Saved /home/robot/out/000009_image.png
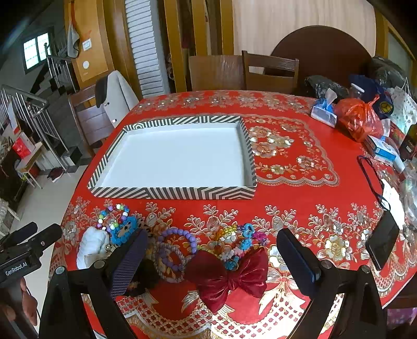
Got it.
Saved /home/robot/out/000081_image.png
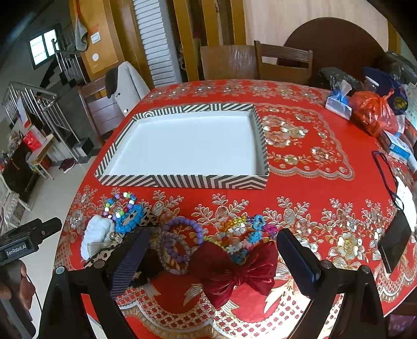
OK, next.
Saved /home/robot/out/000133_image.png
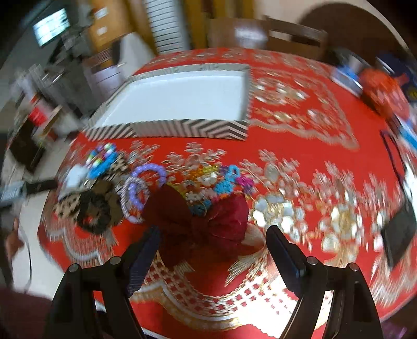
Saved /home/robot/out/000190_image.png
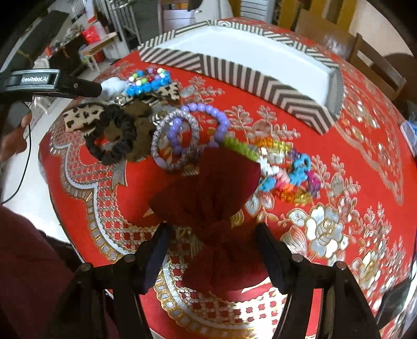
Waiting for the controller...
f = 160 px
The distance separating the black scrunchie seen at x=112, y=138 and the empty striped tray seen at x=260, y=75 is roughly 16.7 cm.
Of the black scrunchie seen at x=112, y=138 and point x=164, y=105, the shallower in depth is the black scrunchie seen at x=112, y=138.
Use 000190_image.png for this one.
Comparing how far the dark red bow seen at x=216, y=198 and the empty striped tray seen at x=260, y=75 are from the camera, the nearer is the dark red bow.
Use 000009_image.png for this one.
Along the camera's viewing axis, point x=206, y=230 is 23.9 cm out.
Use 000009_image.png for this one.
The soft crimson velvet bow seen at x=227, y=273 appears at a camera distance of 17.8 cm.
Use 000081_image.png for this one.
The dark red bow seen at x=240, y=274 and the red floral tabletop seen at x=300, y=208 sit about 13.8 cm from each other.
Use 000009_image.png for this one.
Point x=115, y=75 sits 63.1 cm from the camera.
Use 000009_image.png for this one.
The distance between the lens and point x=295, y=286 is 17.1 cm.
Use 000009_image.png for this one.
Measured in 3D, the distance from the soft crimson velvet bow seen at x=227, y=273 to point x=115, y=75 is 102.5 cm.
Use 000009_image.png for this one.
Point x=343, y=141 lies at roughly 37.6 cm from the camera.
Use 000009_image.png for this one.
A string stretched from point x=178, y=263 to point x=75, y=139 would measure 247.5 cm.
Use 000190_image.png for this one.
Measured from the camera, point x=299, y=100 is 13.8 cm away.
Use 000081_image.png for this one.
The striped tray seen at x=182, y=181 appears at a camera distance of 25.0 cm.
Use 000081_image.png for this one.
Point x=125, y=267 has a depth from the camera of 7.2 cm.
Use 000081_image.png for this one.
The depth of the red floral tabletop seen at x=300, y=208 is 22.3 cm.
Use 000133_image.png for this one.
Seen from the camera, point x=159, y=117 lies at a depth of 26.9 cm.
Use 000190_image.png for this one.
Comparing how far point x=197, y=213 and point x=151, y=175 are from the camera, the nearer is point x=197, y=213.
